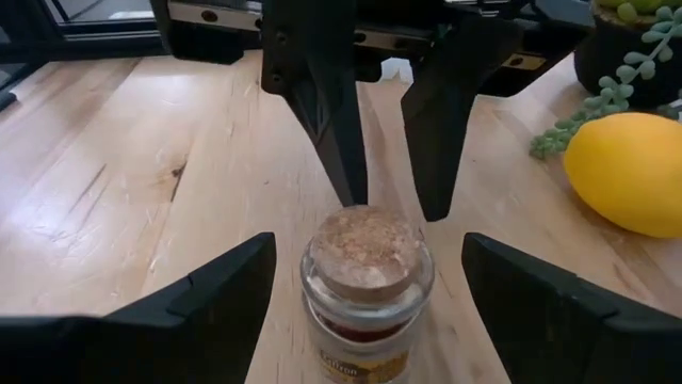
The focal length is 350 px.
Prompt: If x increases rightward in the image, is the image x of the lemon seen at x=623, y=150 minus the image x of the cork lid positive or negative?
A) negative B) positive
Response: B

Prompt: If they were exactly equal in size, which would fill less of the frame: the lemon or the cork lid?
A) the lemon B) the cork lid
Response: A

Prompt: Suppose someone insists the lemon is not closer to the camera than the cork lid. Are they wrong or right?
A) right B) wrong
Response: A

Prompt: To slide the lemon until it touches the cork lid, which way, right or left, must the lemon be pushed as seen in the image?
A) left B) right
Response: A

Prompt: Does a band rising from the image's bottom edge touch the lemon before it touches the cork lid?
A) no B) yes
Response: A

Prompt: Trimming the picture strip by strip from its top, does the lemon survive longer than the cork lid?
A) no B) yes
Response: A

